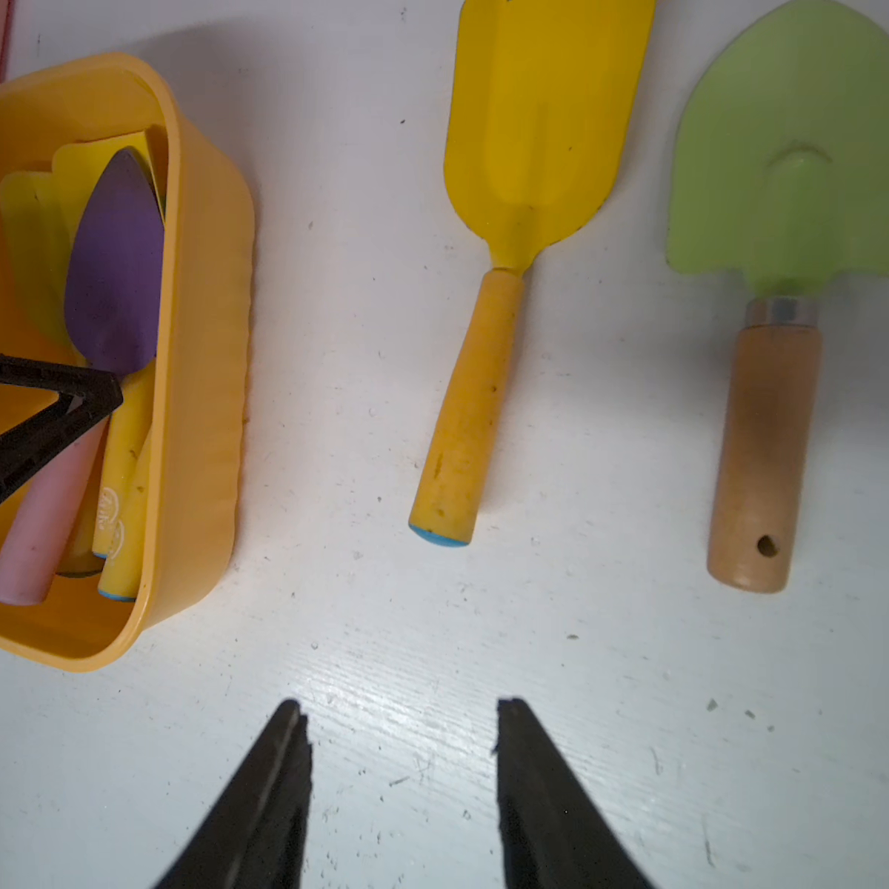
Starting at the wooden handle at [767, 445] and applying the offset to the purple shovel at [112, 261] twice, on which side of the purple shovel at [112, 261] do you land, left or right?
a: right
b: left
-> b
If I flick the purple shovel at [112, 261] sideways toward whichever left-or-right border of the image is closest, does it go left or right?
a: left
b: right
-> a
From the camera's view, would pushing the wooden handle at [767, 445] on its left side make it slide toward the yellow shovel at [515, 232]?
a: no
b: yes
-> a
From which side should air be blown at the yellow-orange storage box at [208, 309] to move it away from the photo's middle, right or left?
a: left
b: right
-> b
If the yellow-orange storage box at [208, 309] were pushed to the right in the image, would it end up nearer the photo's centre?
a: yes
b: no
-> a
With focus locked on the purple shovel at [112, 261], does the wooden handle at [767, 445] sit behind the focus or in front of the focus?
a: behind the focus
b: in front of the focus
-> b
